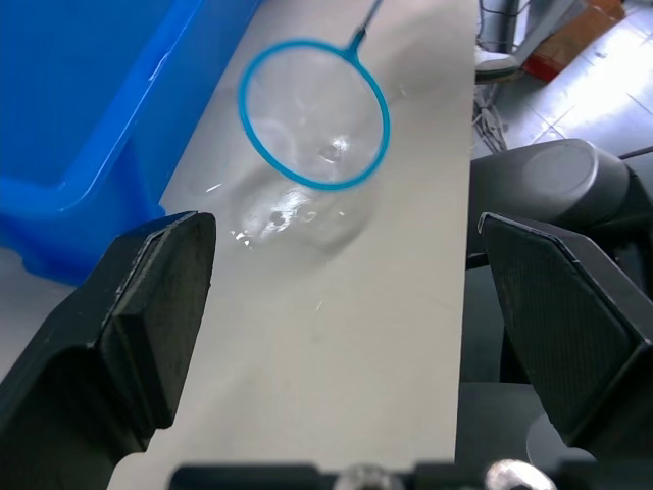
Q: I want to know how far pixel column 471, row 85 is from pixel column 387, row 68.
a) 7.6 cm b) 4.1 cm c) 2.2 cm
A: a
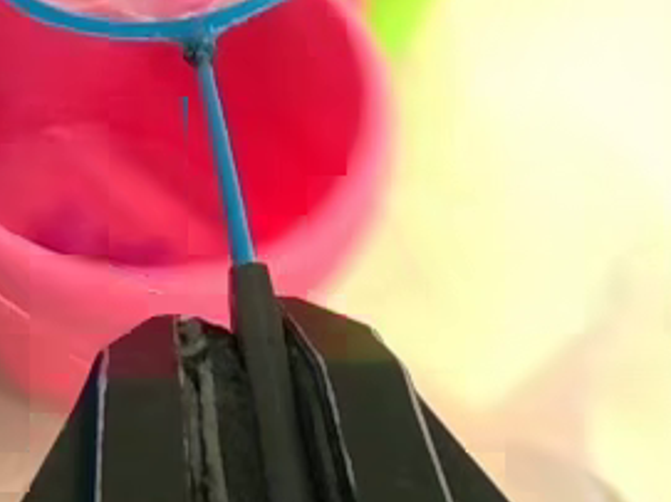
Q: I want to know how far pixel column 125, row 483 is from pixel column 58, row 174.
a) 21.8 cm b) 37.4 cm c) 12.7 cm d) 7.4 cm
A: a
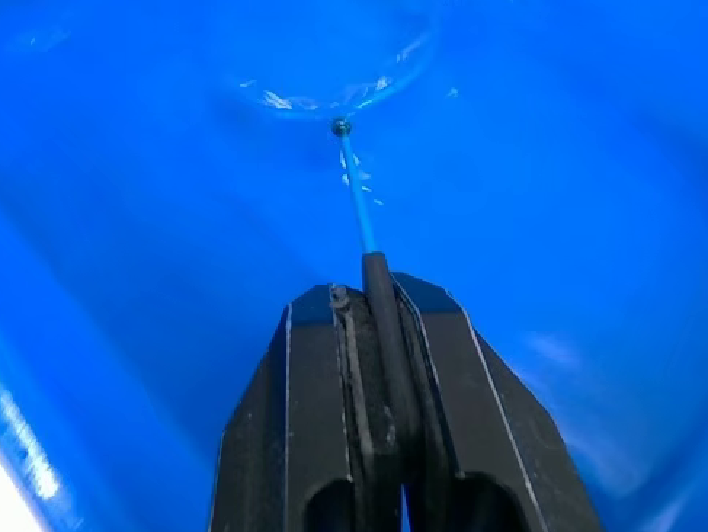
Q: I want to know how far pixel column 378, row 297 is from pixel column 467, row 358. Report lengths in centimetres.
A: 1.7 cm
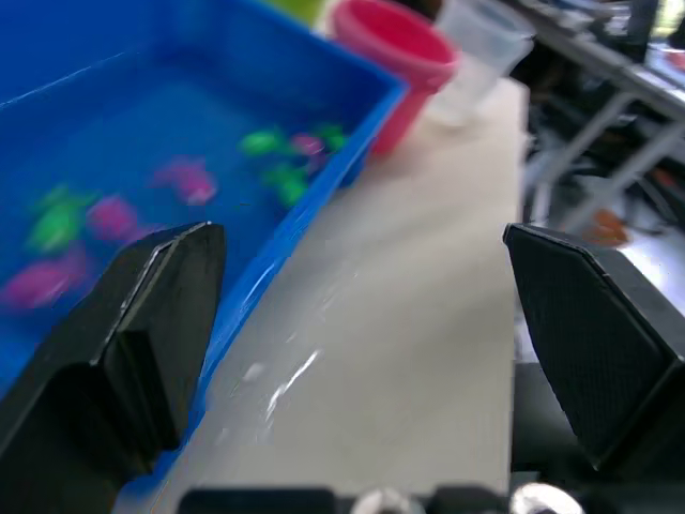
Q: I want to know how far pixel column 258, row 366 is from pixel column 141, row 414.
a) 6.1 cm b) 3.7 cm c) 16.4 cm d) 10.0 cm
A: c
